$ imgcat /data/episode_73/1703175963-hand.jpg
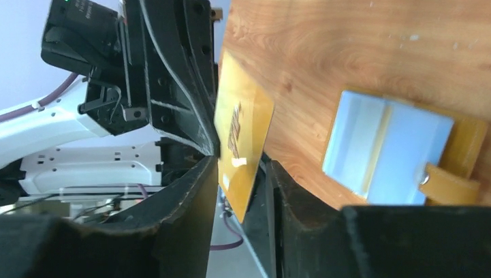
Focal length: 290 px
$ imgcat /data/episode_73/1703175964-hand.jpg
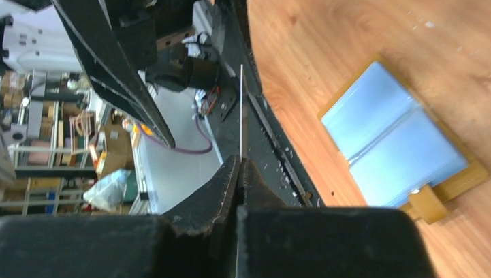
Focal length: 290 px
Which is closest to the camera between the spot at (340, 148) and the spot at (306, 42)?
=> the spot at (340, 148)
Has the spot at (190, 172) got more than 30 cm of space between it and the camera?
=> yep
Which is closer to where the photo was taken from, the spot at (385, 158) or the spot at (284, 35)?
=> the spot at (385, 158)
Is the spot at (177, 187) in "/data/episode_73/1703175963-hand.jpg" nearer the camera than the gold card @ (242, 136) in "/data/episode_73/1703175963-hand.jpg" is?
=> yep
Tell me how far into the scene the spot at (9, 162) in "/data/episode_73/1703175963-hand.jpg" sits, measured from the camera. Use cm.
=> ~42 cm
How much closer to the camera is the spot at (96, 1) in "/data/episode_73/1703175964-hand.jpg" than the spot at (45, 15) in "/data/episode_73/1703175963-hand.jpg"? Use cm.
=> 45 cm
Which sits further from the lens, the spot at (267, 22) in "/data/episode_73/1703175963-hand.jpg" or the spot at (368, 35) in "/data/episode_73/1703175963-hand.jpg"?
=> the spot at (267, 22) in "/data/episode_73/1703175963-hand.jpg"
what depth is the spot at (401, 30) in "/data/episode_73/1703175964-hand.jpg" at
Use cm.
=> ~29 cm
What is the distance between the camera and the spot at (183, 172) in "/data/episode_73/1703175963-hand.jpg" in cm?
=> ~49 cm
